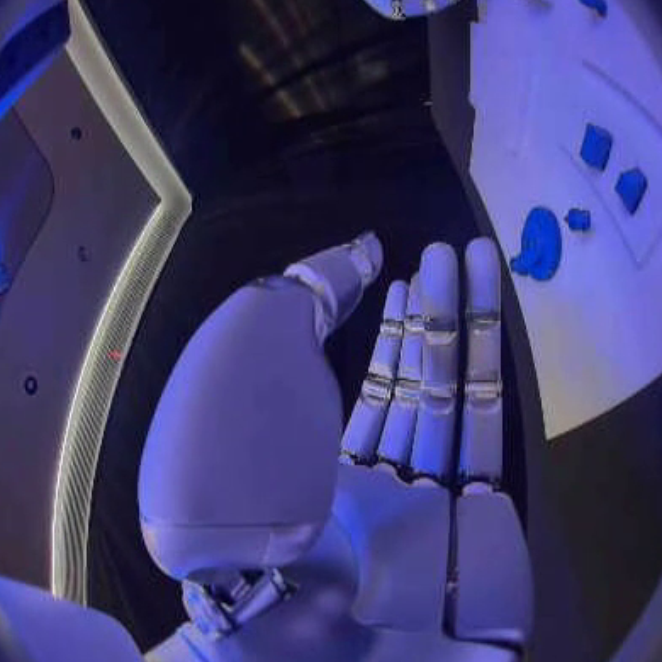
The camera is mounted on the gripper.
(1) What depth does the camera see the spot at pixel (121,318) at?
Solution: About 1.27 m.
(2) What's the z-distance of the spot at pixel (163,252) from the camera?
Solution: About 1.54 m.
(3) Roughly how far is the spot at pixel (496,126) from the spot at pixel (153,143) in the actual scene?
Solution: About 2.61 m.
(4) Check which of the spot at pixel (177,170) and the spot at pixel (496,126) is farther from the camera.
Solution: The spot at pixel (177,170).
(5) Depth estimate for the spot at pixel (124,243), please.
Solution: About 1.34 m.
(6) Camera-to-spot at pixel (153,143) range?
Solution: About 1.53 m.
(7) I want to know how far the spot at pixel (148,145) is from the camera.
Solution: About 1.49 m.
